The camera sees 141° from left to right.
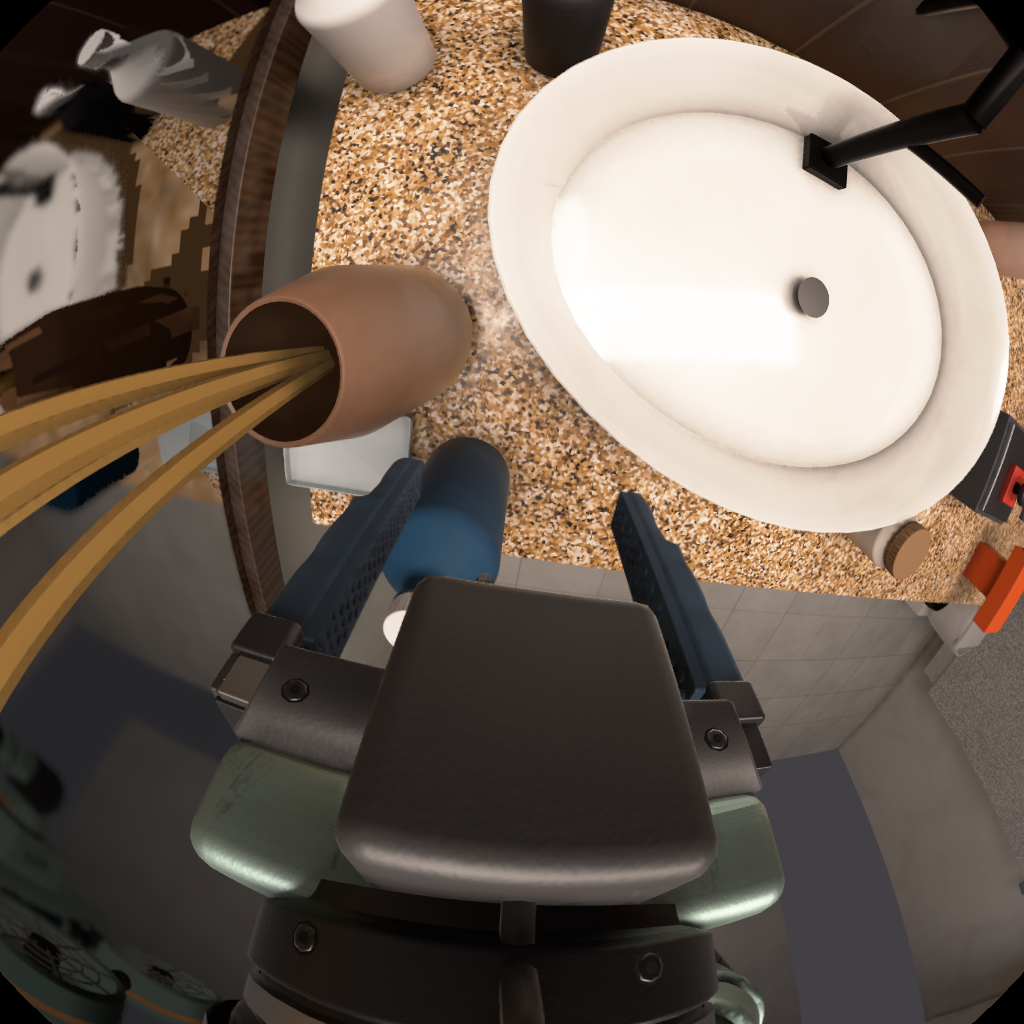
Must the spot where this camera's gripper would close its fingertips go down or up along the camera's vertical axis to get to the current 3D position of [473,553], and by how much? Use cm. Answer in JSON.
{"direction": "down", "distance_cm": 3.3}

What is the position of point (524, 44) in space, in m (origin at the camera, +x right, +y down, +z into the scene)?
(0.010, -0.389, 0.185)

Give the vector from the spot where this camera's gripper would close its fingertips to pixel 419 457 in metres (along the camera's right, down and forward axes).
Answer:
(-0.094, -0.046, 0.233)

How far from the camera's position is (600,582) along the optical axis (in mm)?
1542

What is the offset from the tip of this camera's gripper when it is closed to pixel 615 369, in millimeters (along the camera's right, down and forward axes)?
(89, -119, 178)

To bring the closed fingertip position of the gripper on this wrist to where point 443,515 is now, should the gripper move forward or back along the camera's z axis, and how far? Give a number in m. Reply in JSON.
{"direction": "forward", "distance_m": 0.085}

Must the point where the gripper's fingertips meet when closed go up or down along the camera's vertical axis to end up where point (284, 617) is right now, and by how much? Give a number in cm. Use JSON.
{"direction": "down", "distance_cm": 3.0}

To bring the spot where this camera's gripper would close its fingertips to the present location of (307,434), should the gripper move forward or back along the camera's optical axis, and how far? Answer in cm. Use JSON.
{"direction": "forward", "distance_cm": 3.2}

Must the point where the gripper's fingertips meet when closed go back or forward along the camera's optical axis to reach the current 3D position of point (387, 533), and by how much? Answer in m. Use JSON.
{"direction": "back", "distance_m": 0.044}

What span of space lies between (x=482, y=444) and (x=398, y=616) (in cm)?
20.6

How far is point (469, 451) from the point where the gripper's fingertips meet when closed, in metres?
0.191

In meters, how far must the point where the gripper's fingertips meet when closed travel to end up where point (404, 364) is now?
0.087

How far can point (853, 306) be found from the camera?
0.289m

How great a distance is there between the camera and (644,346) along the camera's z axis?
0.335 meters

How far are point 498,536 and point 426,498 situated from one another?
55 millimetres

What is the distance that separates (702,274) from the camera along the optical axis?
29.9 cm

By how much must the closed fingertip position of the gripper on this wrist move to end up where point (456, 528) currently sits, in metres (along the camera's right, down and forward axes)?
(-0.037, 0.018, 0.083)

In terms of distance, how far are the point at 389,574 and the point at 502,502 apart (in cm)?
10.9

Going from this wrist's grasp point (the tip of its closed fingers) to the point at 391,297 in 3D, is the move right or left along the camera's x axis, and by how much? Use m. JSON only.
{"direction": "left", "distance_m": 0.062}

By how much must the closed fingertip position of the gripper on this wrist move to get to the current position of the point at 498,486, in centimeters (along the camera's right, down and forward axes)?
(-1.4, -1.3, 16.4)
